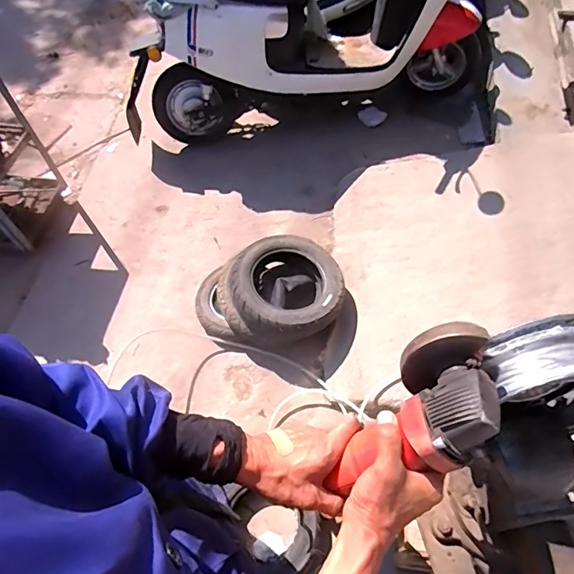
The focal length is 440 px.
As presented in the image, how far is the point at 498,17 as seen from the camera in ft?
6.970

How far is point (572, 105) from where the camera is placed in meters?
1.724

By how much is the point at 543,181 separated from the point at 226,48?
1.271 metres

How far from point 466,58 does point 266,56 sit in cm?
90.3

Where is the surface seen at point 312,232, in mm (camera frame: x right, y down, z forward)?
(102, -222, 1796)

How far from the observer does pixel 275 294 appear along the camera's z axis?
148.9cm

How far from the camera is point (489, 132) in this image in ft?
6.418

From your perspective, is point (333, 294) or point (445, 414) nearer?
point (445, 414)

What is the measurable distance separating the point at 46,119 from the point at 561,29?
7.918ft

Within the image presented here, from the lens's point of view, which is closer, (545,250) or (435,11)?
(545,250)

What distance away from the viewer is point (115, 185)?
6.611ft

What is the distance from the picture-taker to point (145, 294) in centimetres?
170.8

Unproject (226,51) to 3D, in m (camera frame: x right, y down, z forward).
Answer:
(-0.239, -0.930, 1.735)

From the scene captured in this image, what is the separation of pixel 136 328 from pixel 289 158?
0.999 metres

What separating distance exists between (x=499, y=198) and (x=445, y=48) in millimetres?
821

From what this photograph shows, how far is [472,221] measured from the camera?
1.535 meters

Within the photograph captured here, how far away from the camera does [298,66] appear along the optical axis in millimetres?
1768

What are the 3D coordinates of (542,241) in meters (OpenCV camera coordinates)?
(0.811, -0.146, 1.395)

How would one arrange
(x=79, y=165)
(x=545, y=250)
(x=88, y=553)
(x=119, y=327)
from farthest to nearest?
(x=79, y=165)
(x=119, y=327)
(x=545, y=250)
(x=88, y=553)

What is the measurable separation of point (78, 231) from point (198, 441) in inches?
65.85

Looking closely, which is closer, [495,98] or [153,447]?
[153,447]

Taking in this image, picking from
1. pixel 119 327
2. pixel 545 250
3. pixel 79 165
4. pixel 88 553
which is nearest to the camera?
pixel 88 553

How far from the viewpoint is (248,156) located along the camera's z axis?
6.614 feet
